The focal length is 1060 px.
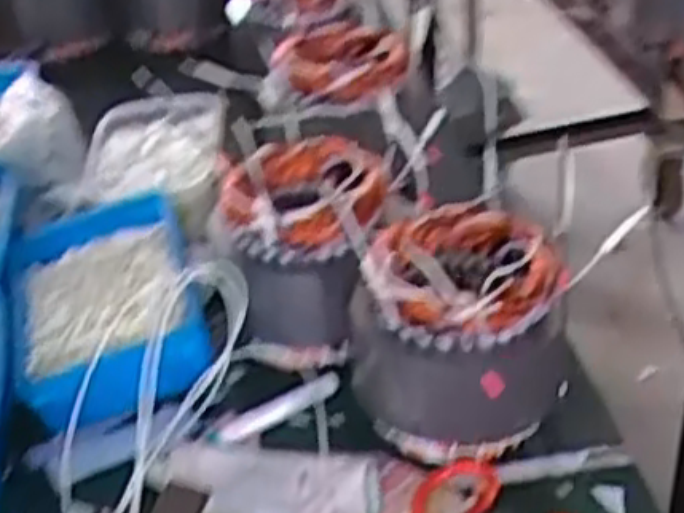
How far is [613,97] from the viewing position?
2.626m

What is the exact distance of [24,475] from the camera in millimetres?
760

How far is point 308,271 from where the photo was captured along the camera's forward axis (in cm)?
75.5

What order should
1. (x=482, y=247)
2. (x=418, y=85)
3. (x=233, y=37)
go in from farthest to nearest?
1. (x=233, y=37)
2. (x=418, y=85)
3. (x=482, y=247)

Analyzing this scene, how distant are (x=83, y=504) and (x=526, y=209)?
1.532 meters

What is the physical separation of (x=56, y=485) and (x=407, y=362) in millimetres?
257

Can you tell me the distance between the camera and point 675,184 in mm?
2062

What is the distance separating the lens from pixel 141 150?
0.944 m

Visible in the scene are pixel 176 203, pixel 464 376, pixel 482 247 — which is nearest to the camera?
pixel 464 376

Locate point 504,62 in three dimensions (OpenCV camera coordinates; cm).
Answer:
(36.5, -43.4, 236.6)

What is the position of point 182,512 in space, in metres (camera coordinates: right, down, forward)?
(-0.101, 0.163, 0.677)

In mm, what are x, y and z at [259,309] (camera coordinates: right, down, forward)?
(-61, 40, 790)

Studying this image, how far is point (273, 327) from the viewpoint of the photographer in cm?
80.1

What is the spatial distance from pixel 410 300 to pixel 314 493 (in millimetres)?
151

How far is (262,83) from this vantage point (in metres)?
0.901

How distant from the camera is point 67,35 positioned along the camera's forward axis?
1.177 m

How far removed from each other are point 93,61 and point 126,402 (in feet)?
1.779

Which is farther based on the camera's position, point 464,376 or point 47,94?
point 47,94

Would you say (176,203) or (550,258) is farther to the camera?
(176,203)

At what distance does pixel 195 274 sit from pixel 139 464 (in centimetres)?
14.6

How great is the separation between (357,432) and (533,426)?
0.131m

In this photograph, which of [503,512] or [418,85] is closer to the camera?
[503,512]

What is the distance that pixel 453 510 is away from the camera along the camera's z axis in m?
0.714
